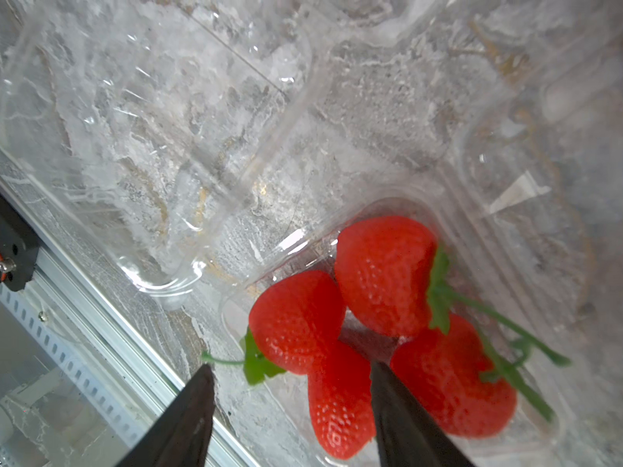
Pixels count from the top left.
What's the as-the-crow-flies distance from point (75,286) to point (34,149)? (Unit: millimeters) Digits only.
98
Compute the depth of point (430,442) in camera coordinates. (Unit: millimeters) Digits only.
64
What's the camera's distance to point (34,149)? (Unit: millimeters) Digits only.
165
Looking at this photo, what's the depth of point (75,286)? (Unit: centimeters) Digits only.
19.7
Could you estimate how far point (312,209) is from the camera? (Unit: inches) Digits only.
4.8
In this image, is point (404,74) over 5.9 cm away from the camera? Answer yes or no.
Yes
